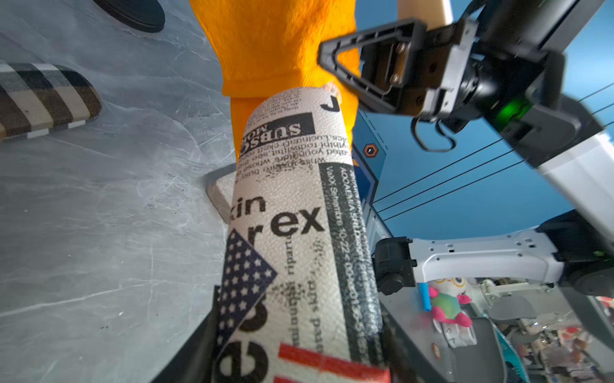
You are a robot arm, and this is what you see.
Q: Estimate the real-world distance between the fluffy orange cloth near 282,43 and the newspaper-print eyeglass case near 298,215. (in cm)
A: 12.9 centimetres
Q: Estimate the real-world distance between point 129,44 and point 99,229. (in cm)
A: 29.2 centimetres
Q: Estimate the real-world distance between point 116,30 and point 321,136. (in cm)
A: 43.5 centimetres
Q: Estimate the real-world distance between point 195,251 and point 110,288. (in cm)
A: 8.8 centimetres
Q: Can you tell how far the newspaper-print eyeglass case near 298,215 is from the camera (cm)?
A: 8.7 centimetres
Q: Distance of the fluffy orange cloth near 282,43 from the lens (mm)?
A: 156 millimetres
